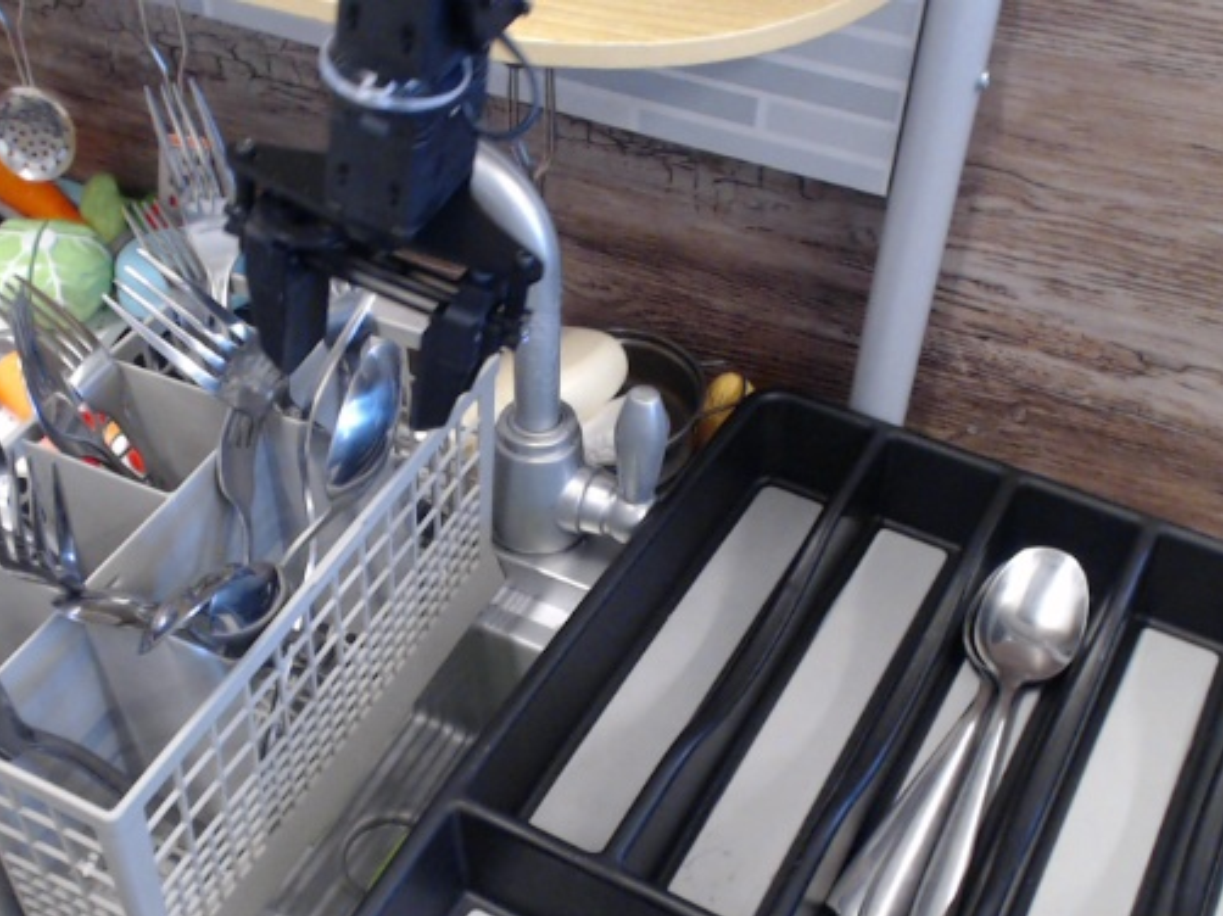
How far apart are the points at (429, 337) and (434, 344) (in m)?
0.003
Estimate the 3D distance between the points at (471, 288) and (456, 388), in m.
0.033
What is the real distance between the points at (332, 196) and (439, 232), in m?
0.032
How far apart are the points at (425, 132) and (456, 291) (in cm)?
5.0
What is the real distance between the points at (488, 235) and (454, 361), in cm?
3.8
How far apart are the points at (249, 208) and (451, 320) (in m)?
0.076
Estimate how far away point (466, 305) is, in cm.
43.3
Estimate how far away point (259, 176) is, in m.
0.436
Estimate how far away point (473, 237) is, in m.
0.432
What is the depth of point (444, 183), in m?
0.434
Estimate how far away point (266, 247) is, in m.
0.444
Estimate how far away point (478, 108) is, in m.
0.434
